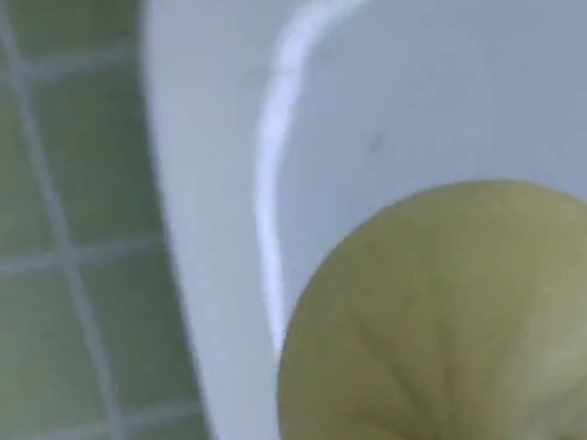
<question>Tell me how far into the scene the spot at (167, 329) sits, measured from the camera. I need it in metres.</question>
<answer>approx. 0.234 metres</answer>
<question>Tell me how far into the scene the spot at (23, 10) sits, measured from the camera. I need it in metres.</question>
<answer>approx. 0.220 metres</answer>
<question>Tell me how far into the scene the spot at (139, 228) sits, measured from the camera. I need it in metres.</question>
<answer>approx. 0.229 metres</answer>
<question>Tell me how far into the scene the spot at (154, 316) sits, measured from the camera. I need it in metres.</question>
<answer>approx. 0.234 metres</answer>
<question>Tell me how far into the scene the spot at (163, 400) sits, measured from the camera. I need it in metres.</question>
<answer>approx. 0.239 metres</answer>
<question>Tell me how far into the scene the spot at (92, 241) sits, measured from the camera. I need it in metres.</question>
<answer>approx. 0.230 metres</answer>
